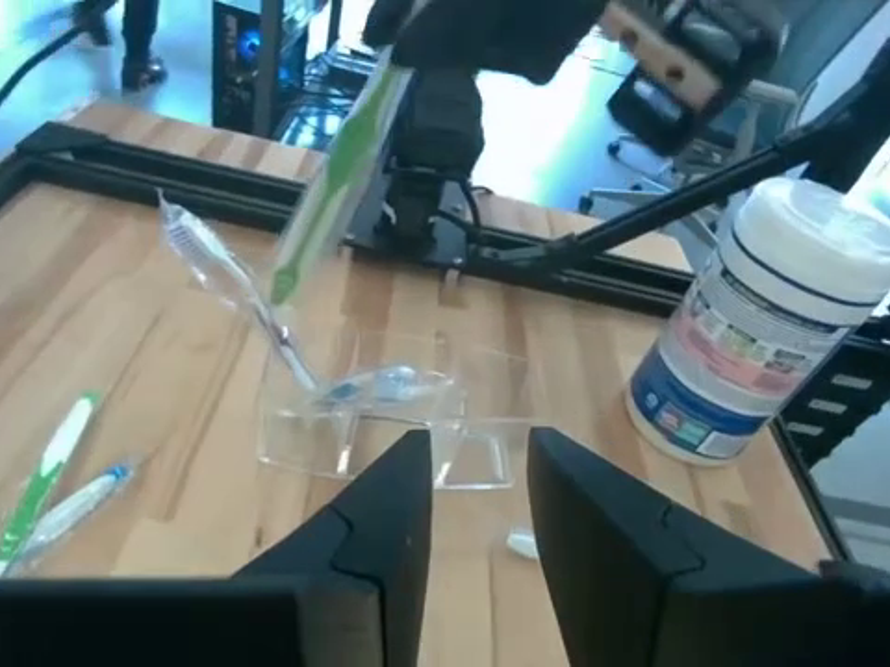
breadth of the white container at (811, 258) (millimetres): 100
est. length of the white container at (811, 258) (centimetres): 22.4
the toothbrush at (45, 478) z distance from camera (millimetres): 343
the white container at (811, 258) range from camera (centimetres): 36.7
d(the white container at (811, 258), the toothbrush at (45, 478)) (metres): 0.476
